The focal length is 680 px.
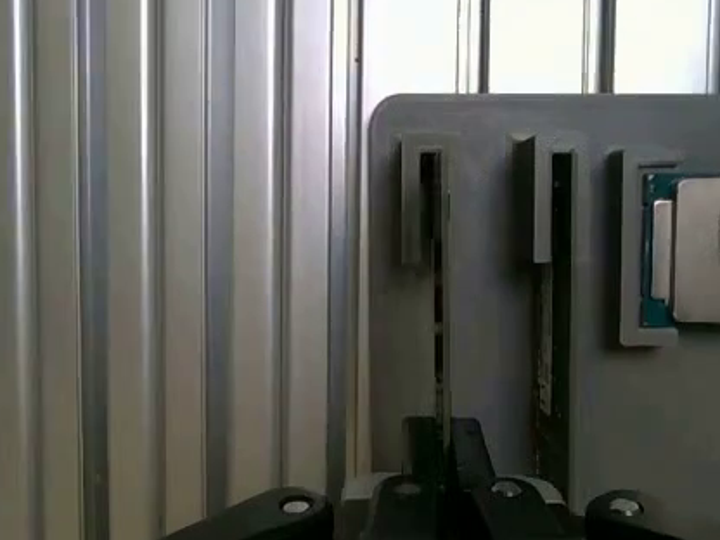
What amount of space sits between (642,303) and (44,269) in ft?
0.601

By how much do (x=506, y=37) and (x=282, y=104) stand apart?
0.073 meters

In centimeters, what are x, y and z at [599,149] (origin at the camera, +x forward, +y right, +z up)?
(20.2, 7.2, 3.6)

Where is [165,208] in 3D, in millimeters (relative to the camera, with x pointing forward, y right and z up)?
(216, -61, 19)

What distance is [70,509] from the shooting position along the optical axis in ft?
0.724

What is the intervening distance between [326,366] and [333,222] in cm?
4.5

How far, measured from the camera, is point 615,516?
99 mm

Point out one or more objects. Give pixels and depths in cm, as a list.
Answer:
- grey holder block [700,428]: 20.7 cm
- ram [437,257]: 19.6 cm

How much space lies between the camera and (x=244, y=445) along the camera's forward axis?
0.219m

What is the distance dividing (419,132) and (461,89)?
0.072 feet

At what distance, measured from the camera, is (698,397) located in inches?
8.12

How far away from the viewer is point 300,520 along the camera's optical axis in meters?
0.100

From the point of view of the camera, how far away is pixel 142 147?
0.215 meters

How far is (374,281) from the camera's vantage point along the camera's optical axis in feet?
0.690

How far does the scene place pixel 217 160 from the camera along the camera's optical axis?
21.6 cm
